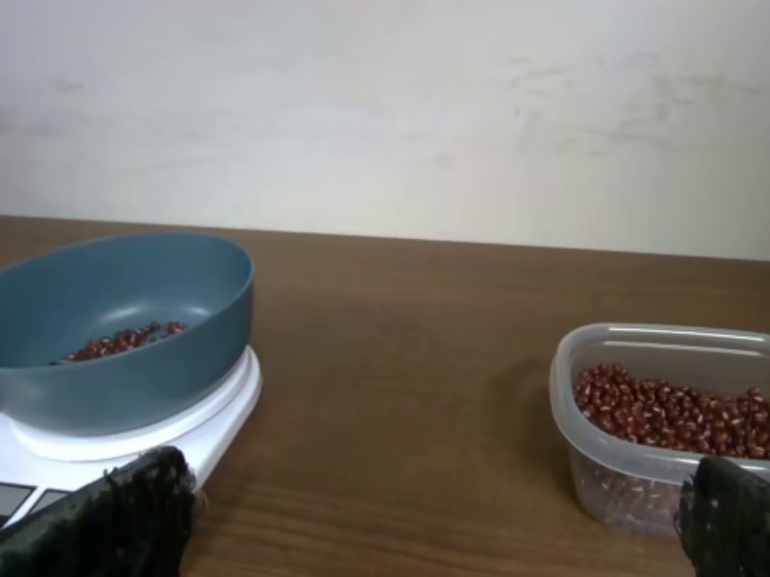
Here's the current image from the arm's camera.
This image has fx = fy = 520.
Compared with the fingertips, the scale near (x=16, y=465) sits off to the side by 24.5 centimetres left.
The remaining forward travel before the fingers are even with the scale near (x=16, y=465) is 15.2 centimetres.
The bowl near (x=116, y=282) is positioned to the gripper's left.
In camera coordinates, the bowl near (x=116, y=282) has a depth of 38.2 centimetres.
